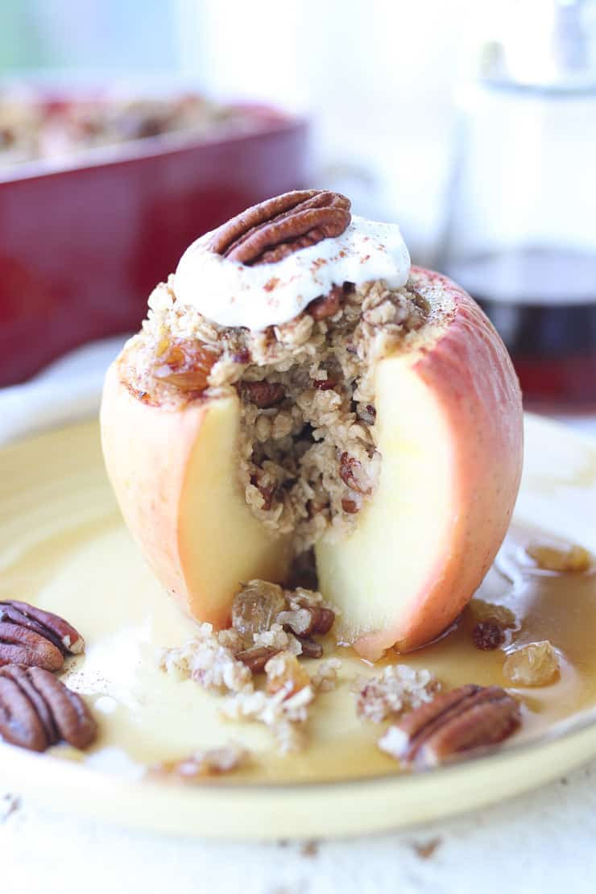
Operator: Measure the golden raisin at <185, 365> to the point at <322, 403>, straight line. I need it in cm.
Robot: 3.0 cm
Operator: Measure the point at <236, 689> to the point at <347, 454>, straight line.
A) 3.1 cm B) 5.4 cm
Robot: B)
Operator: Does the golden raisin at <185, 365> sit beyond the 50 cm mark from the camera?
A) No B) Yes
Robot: A)
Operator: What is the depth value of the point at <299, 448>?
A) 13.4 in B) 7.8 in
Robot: A)
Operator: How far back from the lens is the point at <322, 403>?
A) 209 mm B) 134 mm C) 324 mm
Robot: C)
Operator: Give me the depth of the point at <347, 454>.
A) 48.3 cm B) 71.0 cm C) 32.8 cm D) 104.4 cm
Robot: C)
